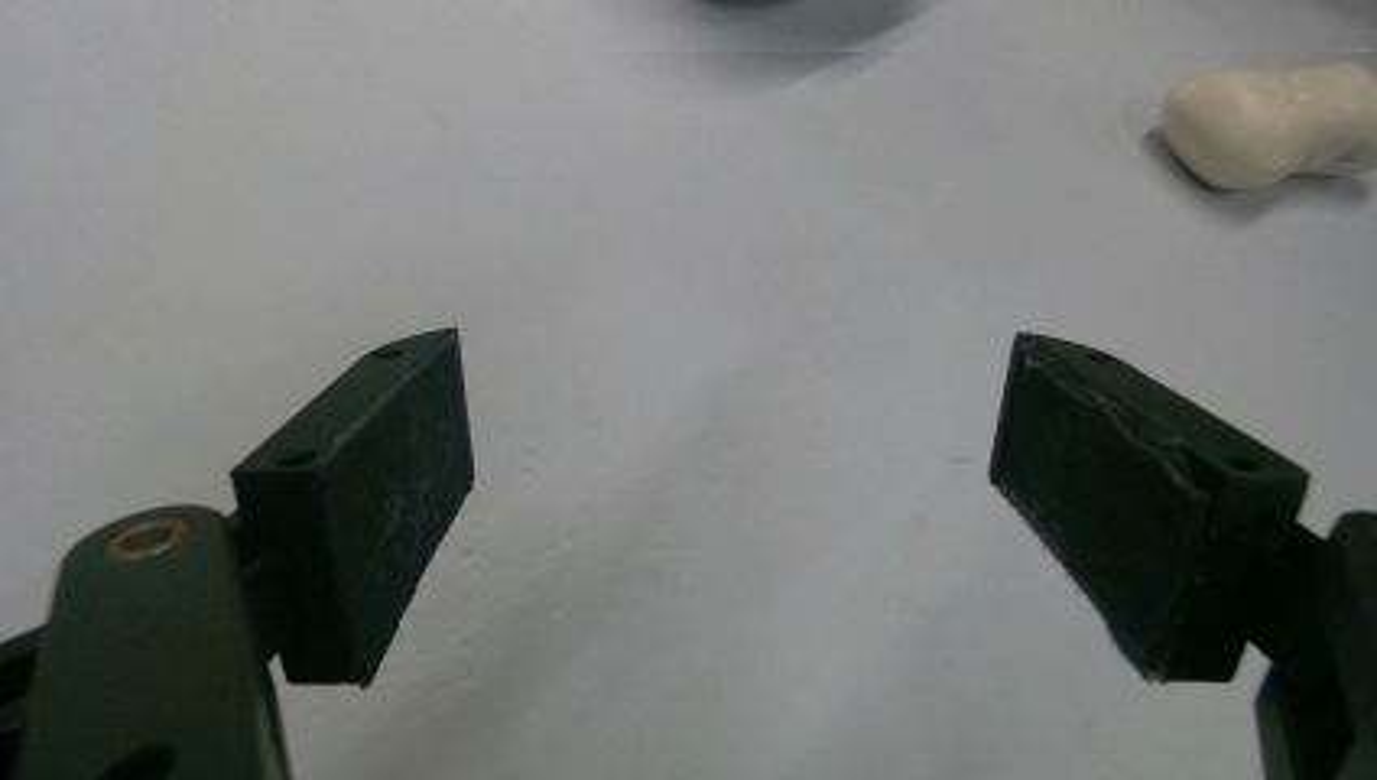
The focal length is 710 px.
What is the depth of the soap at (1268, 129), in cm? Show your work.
True size ~ 4.2 cm
Endpoints: (1264, 70), (1272, 184)
Apparent size = sqrt((1272 - 1264)**2 + (184 - 70)**2) = 114 px
Distance from the camera = focal length * true size / apparent size = 710 * 4.2 / 114 = 26.2 cm
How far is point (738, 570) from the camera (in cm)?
15.6
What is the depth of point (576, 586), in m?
0.15
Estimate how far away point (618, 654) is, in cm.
14.2
